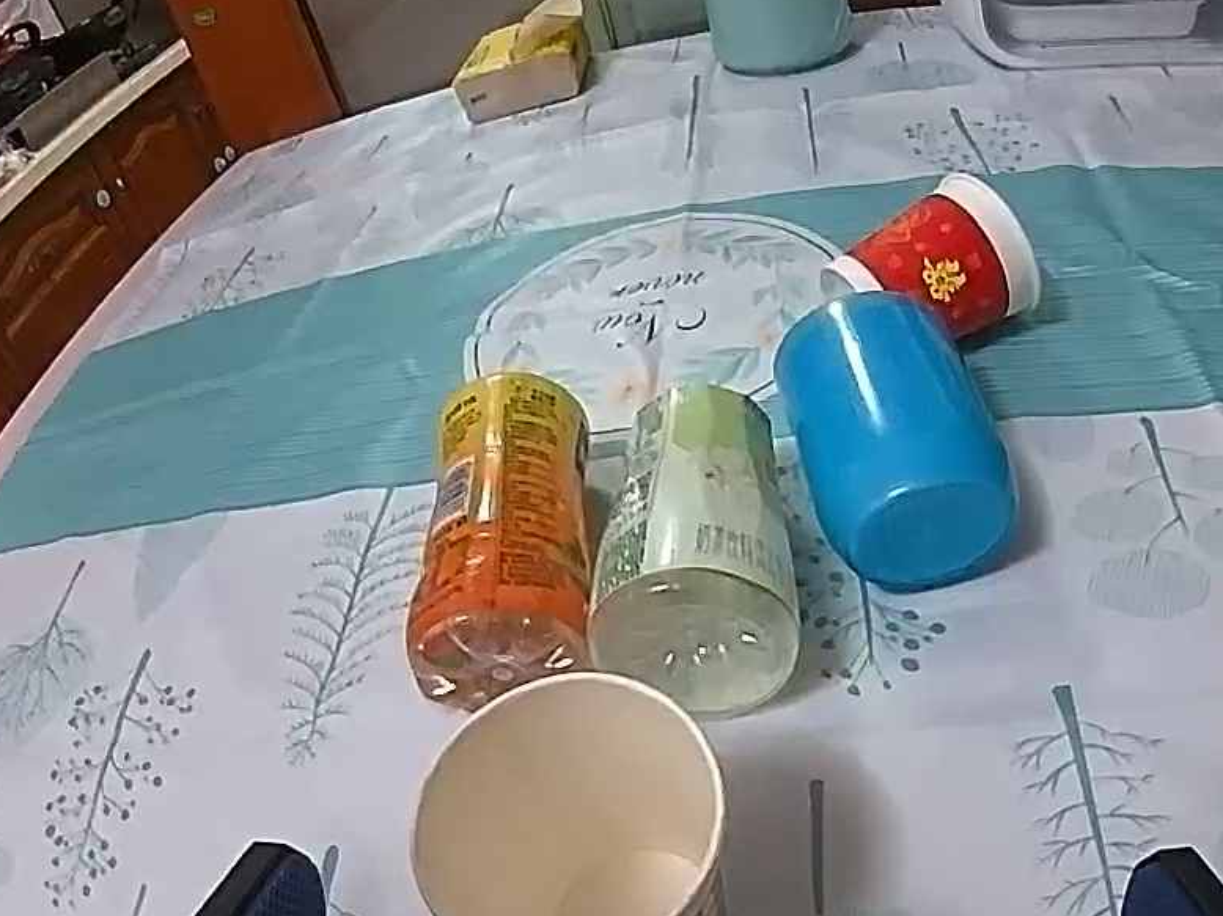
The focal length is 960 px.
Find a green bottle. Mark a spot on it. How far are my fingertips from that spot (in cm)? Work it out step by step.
Where the fingertips would meet: pixel (731, 856), depth ≈ 12.9 cm
Green bottle: pixel (703, 542), depth ≈ 35.7 cm
Forward = object depth - fingertip depth = 35.7 - 12.9 = 22.8 cm
Right of the fingertips ≈ -0.8 cm
Down from the fingertips ≈ -5.5 cm
Distance = √(forward² + right² + down²) = √(22.8² + (-0.8)² + (-5.5)²) = 23.5 cm
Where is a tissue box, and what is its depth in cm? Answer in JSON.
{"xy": [527, 71], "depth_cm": 90.5}
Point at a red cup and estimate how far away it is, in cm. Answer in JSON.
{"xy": [943, 252], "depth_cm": 47.8}
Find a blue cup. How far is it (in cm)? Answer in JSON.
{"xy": [896, 440], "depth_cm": 38.9}
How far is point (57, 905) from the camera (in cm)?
39.7
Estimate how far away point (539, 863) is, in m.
0.31
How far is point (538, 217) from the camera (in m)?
0.74
